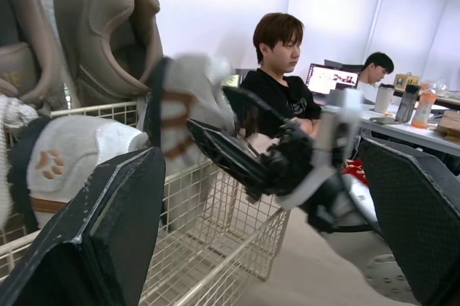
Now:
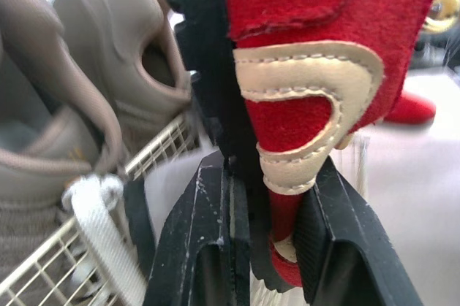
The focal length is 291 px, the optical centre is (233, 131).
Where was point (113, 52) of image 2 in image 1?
[85, 21]
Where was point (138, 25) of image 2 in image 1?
[113, 9]
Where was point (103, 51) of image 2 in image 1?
[78, 18]
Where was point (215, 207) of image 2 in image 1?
moved
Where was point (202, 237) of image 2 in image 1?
moved
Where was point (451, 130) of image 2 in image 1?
hidden
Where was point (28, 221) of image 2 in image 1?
out of view
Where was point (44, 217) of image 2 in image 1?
out of view
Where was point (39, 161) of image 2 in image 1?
out of view
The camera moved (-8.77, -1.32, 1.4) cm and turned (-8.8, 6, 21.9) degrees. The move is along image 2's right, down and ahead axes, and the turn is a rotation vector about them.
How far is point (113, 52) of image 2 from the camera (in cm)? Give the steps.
In image 1: (85, 21)
Lens distortion: small
Without the rotation = (85, 21) rotated by (8.8, -6, -21.9) degrees = (-10, 38)
Disparity in x = -10 - 113 = -123 px
Pixels from centre = -10 - 233 = -243 px
Depth = (focal length × move right - pixels from centre × move ahead) / disparity = (291 × (-8.77) - (-243) × 1.4) / (-123) = (-2552.07 - (-340.2)) / (-123) = -2211.87 / (-123) = 18.0 cm
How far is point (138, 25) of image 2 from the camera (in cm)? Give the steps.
In image 1: (113, 9)
Lens distortion: small
Without the rotation = (113, 9) rotated by (8.8, -6, -21.9) degrees = (14, 13)
Disparity in x = 14 - 138 = -124 px
Pixels from centre = 14 - 233 = -219 px
Depth = (focal length × move right - pixels from centre × move ahead) / disparity = (291 × (-8.77) - (-219) × 1.4) / (-124) = (-2552.07 - (-306.6)) / (-124) = -2245.47 / (-124) = 18.1 cm
